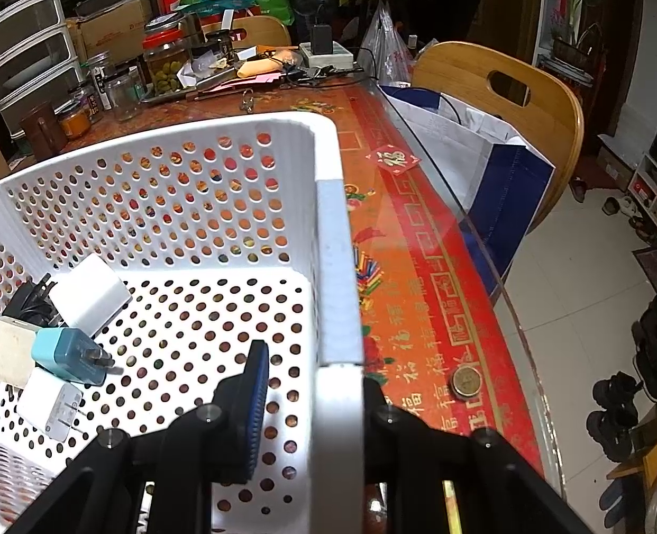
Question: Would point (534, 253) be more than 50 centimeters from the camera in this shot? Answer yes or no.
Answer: Yes

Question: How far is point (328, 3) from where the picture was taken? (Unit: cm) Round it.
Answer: 87

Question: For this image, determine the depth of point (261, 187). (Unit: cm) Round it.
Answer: 19

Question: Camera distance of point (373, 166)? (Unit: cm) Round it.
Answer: 35

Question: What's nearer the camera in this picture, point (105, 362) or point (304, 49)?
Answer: point (105, 362)

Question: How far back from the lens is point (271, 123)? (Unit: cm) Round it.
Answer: 16

